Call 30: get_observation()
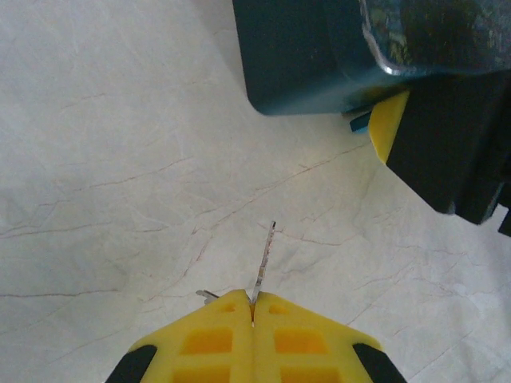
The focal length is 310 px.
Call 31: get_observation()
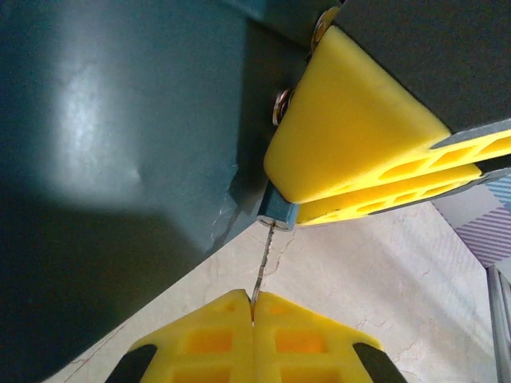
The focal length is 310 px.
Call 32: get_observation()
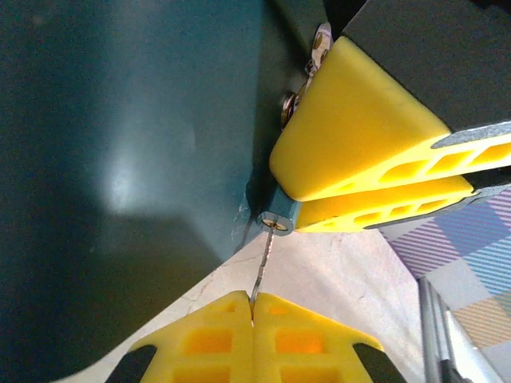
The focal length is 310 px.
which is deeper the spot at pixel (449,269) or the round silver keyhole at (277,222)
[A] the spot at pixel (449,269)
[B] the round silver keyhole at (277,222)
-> [A]
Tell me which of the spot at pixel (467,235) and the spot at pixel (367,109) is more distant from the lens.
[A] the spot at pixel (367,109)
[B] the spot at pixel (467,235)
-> [B]
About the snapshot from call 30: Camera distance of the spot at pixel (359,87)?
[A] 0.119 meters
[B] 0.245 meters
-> [A]
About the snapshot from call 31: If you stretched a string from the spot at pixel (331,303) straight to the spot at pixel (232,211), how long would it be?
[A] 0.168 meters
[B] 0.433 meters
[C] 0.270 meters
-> [A]
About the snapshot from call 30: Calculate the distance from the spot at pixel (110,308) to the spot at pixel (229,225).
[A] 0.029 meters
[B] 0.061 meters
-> [B]
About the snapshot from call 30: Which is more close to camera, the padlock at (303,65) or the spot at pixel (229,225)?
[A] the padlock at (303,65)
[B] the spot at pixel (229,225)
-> [A]
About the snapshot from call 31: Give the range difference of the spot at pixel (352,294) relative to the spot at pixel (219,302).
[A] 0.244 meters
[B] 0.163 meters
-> [B]
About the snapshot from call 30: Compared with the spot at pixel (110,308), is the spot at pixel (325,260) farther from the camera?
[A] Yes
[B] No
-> [A]
